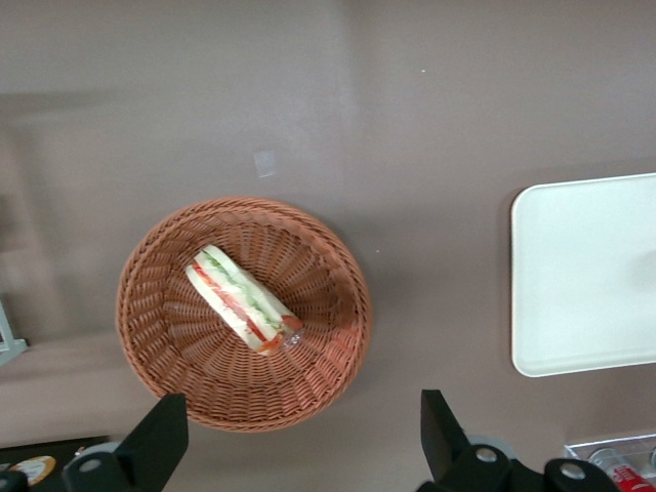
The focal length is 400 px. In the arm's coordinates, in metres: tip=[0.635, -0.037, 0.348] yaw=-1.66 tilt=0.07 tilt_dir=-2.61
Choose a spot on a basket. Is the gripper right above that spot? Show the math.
Basket: at (205, 396)
Where the gripper would land: (307, 237)
Gap right in the image ≈ -0.137 m
Gap up in the image ≈ -0.204 m
Image right, in the arm's axes = (cos(yaw), sin(yaw)) = (cos(-1.66), sin(-1.66)) = (-0.089, -0.996)
Image up, in the arm's axes = (-sin(yaw), cos(yaw)) = (0.996, -0.089)
Move = gap right · image right + gap up · image up = -0.137 · (-0.089, -0.996) + (-0.204) · (0.996, -0.089) = (-0.191, 0.155) m
Target = tip + move = (0.635, -0.037) + (-0.191, 0.155) = (0.444, 0.118) m
Distance to move = √((-0.191)² + 0.155²) = 0.246 m
Lined up (within 0.02 m)? 0.246 ≥ 0.02, so no
